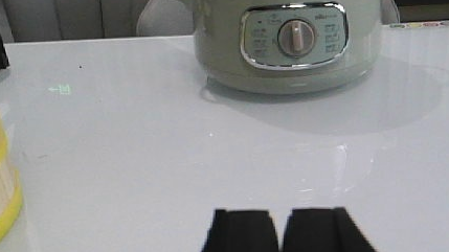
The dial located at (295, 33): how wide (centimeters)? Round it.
Somewhere near 4 cm.
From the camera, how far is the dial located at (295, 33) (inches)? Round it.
22 in from the camera.
